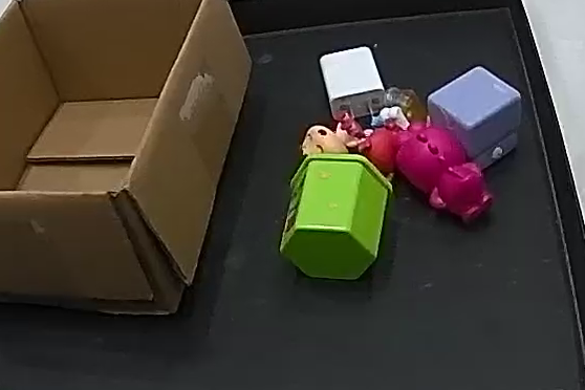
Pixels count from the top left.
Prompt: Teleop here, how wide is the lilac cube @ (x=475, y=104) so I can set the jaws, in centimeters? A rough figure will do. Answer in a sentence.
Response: The lilac cube @ (x=475, y=104) is approximately 6 centimeters in width.

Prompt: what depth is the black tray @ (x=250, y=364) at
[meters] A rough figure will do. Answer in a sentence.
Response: The distance between the lens and the black tray @ (x=250, y=364) is 0.40 meters.

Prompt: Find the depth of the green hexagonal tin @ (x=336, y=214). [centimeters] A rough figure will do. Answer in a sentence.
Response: The green hexagonal tin @ (x=336, y=214) has a depth from the camera of 39 centimeters.

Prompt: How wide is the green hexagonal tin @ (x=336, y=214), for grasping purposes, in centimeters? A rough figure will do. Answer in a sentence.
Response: To fit around the green hexagonal tin @ (x=336, y=214), the fingers should spread 5 centimeters.

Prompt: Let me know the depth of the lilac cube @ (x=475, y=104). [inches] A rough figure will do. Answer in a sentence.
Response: The lilac cube @ (x=475, y=104) lies at roughly 17 inches from the camera.

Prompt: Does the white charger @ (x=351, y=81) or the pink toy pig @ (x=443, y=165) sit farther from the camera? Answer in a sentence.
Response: Of the white charger @ (x=351, y=81) and the pink toy pig @ (x=443, y=165), the more remote from the camera is the white charger.

